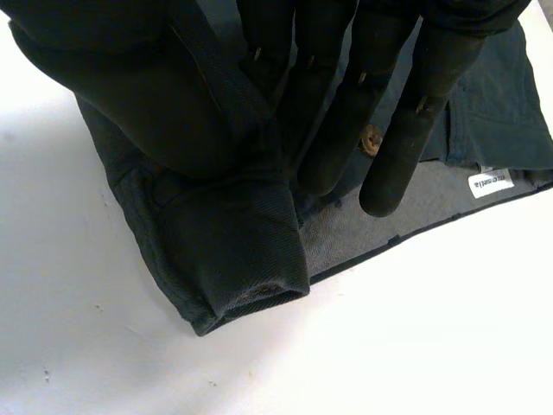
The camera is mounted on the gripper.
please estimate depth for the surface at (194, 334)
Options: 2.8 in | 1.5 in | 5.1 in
5.1 in
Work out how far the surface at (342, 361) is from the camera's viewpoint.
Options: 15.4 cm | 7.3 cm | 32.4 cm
15.4 cm
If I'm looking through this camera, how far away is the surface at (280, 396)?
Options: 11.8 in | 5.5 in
5.5 in
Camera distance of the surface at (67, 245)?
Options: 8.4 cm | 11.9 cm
11.9 cm
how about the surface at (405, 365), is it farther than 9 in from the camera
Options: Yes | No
No
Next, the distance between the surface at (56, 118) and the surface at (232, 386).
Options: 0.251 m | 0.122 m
0.122 m
